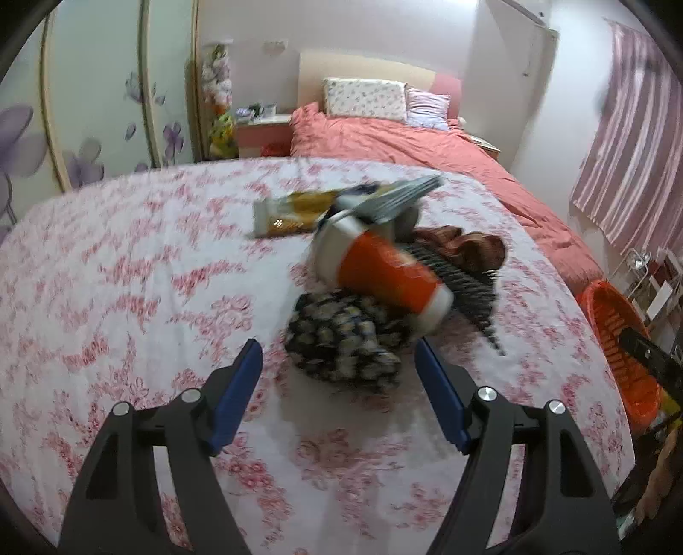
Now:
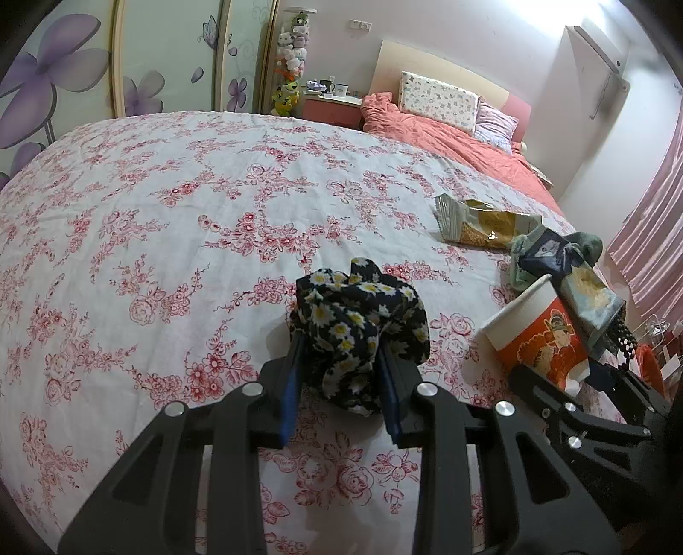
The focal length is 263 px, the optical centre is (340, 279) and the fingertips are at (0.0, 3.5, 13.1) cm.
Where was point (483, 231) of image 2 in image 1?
[297, 217]
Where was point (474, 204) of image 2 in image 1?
[297, 195]
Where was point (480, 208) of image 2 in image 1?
[297, 197]
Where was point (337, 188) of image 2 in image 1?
[182, 221]
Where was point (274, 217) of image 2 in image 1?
[136, 255]
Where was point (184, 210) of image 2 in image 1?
[91, 264]
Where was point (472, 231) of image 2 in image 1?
[283, 221]
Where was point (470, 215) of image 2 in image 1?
[282, 208]
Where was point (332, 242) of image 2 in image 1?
[163, 263]
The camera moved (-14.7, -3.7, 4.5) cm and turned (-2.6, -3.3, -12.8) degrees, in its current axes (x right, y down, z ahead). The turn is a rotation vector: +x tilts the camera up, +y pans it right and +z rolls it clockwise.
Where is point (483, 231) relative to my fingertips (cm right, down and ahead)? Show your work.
In image 1: (297, 217)
Lens distortion: too large to triangulate
Estimated depth ~ 21.9 cm
Right of the camera ~ 13.5 cm
Down from the camera ~ -4.5 cm
From the fingertips = (right, down, depth) - fingertips = (13.5, -4.5, 21.9) - (0.0, 3.5, 13.1) = (13.5, -8.0, 8.8) cm
Between the fingers? no
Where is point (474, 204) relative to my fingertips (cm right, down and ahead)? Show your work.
In image 1: (297, 195)
Lens distortion: too large to triangulate
Estimated depth ~ 23.8 cm
Right of the camera ~ 13.9 cm
Down from the camera ~ -7.7 cm
From the fingertips = (right, down, depth) - fingertips = (13.9, -7.7, 23.8) - (0.0, 3.5, 13.1) = (13.9, -11.2, 10.7) cm
Between the fingers? no
